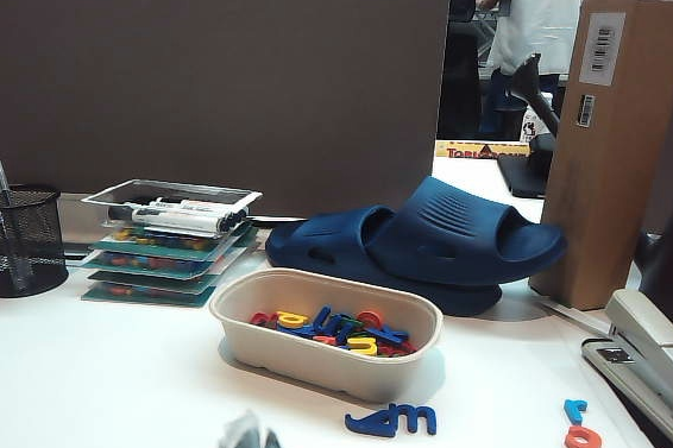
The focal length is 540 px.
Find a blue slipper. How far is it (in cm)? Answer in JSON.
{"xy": [458, 237], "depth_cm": 51.4}
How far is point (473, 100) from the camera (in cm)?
294.0
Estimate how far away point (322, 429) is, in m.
0.38
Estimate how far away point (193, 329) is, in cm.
50.8
